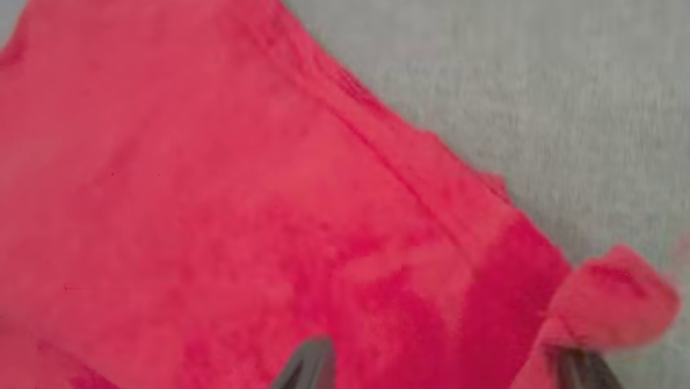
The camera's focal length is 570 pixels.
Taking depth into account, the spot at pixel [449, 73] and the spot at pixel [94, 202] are 14.2cm apart.
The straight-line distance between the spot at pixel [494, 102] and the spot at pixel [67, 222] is 16.6cm.
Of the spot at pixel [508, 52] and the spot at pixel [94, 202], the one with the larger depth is the spot at pixel [94, 202].
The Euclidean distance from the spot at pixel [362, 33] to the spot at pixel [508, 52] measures 5.7cm.
